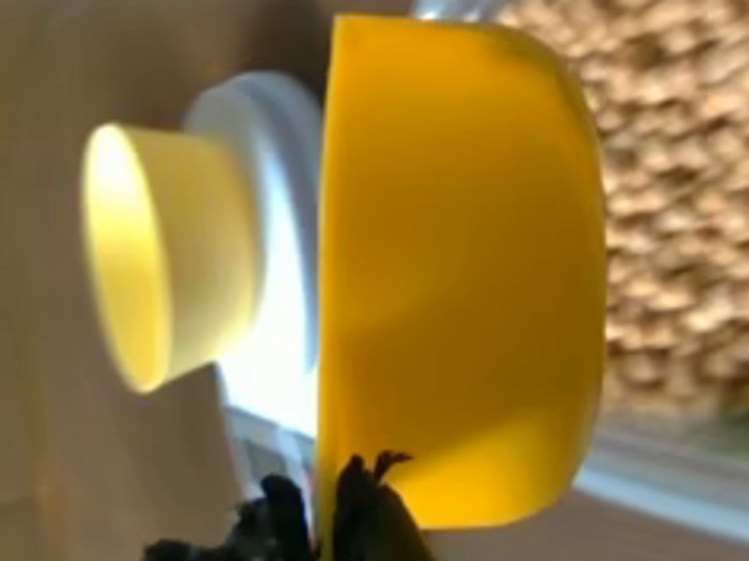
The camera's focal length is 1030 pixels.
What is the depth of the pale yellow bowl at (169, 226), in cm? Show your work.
True size ≈ 10.3 cm
Edge pixels: (163, 130), (180, 374)
Size in the image = √((180 − 163)² + (374 − 130)²) = 245 px
Distance = focal length × true size / size in the image = 1030 × 10.3 / 245 = 43.3 cm
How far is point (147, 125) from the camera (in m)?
0.686
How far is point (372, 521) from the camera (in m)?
0.083
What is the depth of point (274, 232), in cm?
41.8
